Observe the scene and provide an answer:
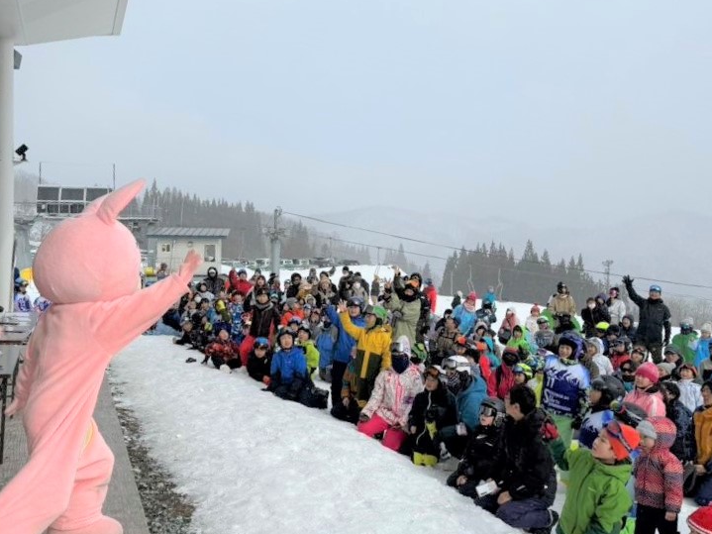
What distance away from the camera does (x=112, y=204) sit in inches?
145

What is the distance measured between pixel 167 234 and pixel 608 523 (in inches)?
1420

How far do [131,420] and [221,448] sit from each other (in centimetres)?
159

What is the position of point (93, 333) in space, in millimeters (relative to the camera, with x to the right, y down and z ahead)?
(-1373, 347, 3593)

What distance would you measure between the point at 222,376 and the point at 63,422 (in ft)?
22.8

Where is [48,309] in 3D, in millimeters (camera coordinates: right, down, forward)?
(-1719, 237, 3835)

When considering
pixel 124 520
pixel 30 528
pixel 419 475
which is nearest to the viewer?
pixel 30 528

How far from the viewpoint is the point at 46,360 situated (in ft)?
11.9

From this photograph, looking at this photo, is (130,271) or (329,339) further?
(329,339)

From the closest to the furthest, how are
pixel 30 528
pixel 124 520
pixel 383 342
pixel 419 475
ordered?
pixel 30 528, pixel 124 520, pixel 419 475, pixel 383 342

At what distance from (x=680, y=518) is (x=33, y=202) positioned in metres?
38.0

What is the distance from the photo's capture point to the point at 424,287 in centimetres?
1490

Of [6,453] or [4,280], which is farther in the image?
[4,280]

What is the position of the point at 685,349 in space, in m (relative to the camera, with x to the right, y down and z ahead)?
(6.09, 1.52, 12.44)

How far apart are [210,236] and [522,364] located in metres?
30.2

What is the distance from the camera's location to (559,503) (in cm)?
693

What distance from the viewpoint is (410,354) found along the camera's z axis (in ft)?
31.3

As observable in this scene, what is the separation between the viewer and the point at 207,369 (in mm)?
11141

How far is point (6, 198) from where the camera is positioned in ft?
41.8

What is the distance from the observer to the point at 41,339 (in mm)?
3712

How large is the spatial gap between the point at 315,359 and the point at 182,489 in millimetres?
5594

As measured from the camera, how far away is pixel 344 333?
9.97m

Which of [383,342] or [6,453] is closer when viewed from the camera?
[6,453]
